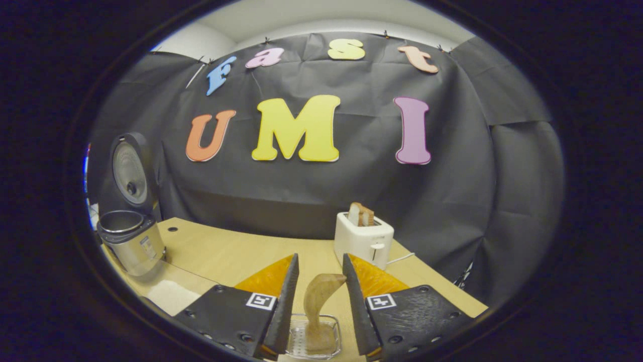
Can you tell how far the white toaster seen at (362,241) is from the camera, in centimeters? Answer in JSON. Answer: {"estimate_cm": 37.3}
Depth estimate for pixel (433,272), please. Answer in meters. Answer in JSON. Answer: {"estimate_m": 0.367}
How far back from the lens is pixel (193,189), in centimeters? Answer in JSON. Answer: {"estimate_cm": 68.5}
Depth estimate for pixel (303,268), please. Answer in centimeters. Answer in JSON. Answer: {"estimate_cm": 43.6}
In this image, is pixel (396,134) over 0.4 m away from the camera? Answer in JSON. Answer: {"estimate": true}
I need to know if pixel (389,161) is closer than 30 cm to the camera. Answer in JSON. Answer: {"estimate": false}
